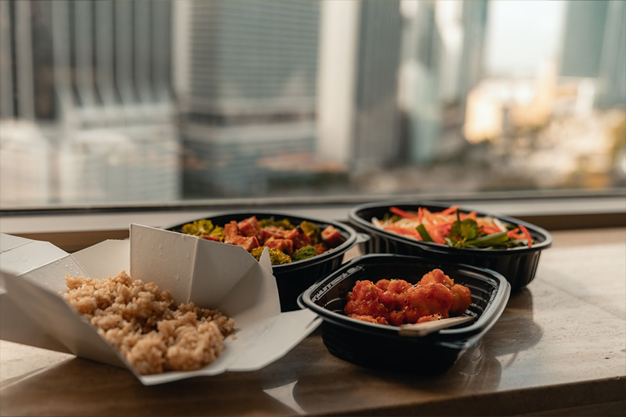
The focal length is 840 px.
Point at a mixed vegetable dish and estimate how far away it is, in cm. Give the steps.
Pixel: (270, 238)
Endpoints: (181, 229), (341, 243)
Apparent span = sqrt((341 - 181)^2 + (243 - 229)^2) = 161 px
True span ≈ 15.3 cm
Distance from the camera = focal length * true span / apparent span = 840 * 15.3 / 161 = 79.8 cm
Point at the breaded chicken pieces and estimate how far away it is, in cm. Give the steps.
Pixel: (407, 299)
Endpoints: (346, 304), (470, 295)
Apparent span = sqrt((470 - 346)^2 + (304 - 295)^2) = 124 px
True span ≈ 10.1 cm
Distance from the camera = focal length * true span / apparent span = 840 * 10.1 / 124 = 68.4 cm
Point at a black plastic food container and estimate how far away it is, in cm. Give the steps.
Pixel: (387, 338)
Endpoints: (302, 306), (502, 311)
Apparent span = sqrt((502 - 302)^2 + (311 - 306)^2) = 200 px
True span ≈ 15.6 cm
Distance from the camera = focal length * true span / apparent span = 840 * 15.6 / 200 = 65.5 cm
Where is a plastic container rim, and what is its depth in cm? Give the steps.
Pixel: (394, 331)
Endpoints: (298, 297), (508, 295)
Apparent span = sqrt((508 - 298)^2 + (297 - 295)^2) = 210 px
True span ≈ 16.5 cm
Distance from the camera = focal length * true span / apparent span = 840 * 16.5 / 210 = 66.0 cm
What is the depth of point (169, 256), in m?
0.665
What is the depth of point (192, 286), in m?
0.664
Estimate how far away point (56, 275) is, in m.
0.672
